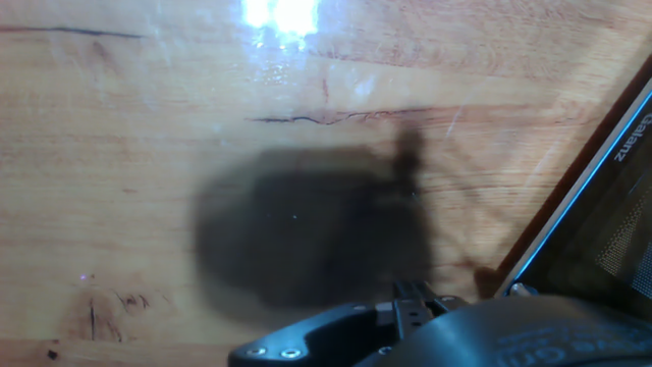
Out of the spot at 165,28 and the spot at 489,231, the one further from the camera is the spot at 489,231.
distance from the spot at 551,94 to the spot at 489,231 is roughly 13.9 cm
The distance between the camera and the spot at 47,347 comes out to 42.3 cm.
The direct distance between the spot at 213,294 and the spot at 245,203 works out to 9.3 cm.
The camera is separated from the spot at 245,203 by 41.3 cm.
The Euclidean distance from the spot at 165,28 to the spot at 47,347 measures 30.7 cm.
